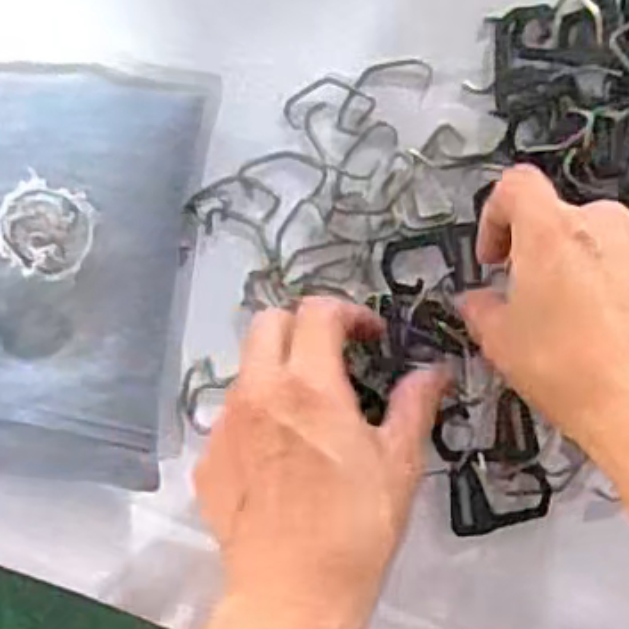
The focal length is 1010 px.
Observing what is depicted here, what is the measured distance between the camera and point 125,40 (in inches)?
17.67

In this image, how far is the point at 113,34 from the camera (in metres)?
0.450

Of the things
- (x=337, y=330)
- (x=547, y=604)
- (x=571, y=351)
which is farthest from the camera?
(x=547, y=604)

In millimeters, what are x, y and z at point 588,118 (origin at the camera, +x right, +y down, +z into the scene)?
(111, -79, 405)

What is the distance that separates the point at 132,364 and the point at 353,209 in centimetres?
11.1

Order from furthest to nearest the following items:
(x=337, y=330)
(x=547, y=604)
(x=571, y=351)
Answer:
1. (x=547, y=604)
2. (x=337, y=330)
3. (x=571, y=351)

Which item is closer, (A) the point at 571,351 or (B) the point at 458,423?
(A) the point at 571,351

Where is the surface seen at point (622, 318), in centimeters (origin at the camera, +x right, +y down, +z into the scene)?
(9.8, 0.1, 31.5)

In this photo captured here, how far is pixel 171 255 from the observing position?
429mm

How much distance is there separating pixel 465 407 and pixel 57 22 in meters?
0.239

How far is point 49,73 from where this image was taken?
1.395ft

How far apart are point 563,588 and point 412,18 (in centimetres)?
24.8

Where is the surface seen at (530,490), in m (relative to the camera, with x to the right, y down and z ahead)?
(0.090, 0.074, 0.410)

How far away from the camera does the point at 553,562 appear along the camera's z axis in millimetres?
410

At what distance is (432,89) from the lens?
42.8cm

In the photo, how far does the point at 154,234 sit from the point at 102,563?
5.60 inches

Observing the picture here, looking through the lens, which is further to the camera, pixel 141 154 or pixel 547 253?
pixel 141 154

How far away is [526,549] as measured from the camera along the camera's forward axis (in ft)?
1.348

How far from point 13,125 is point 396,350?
0.579 feet

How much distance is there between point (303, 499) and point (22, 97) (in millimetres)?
206

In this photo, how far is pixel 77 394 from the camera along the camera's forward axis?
0.406 m

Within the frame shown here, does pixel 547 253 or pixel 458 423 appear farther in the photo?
pixel 458 423

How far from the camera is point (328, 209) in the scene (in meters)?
0.430
